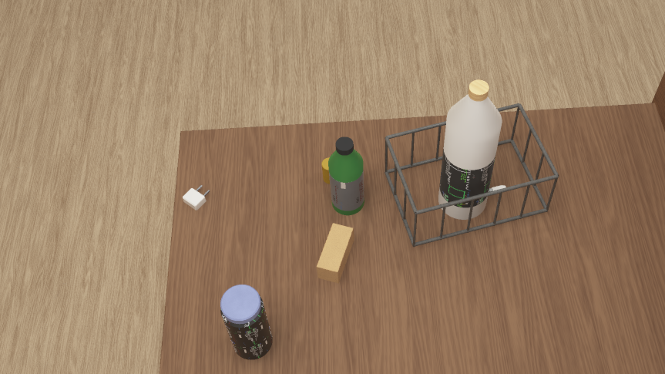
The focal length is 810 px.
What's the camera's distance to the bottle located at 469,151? Maybe 131 cm.
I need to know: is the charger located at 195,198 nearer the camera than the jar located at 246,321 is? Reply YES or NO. NO
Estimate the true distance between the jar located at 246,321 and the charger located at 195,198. ~36 cm
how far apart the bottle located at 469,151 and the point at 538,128 The distance is about 34 cm.
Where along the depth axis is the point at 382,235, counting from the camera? About 146 cm from the camera.
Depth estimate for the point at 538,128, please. The camera is 158 cm from the point at 538,128.
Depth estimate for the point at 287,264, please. Its depth is about 144 cm.
